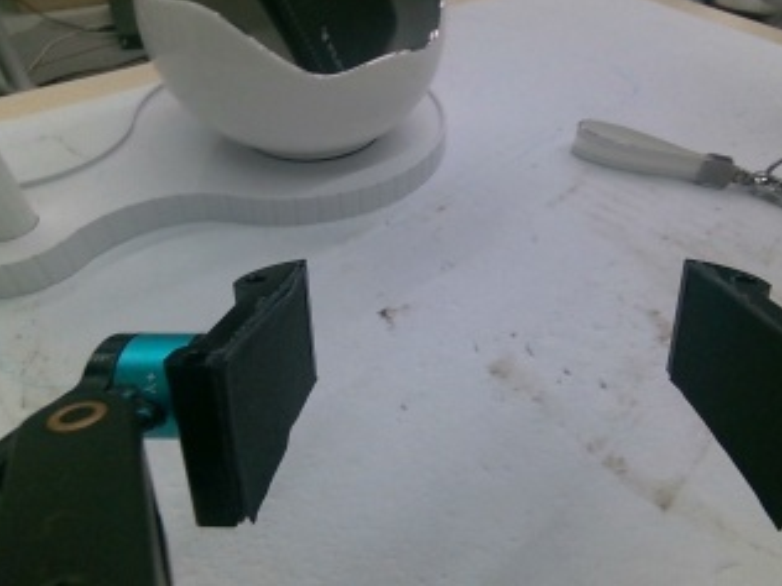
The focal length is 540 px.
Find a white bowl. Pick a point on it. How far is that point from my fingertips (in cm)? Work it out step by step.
Where the fingertips would meet: at (491, 325), depth: about 11.4 cm
White bowl: at (305, 114), depth: about 22.3 cm
Ahead = object depth - fingertip depth = 22.3 - 11.4 = 10.9 cm
Right of the fingertips: about -6.8 cm
Down from the fingertips: about -8.0 cm
Straight-line distance = sqrt(ahead^2 + right^2 + down^2) = sqrt(10.9^2 + (-6.8)^2 + (-8.0)^2) = 15.1 cm
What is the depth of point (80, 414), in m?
0.065
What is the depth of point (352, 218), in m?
0.258
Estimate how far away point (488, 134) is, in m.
0.326
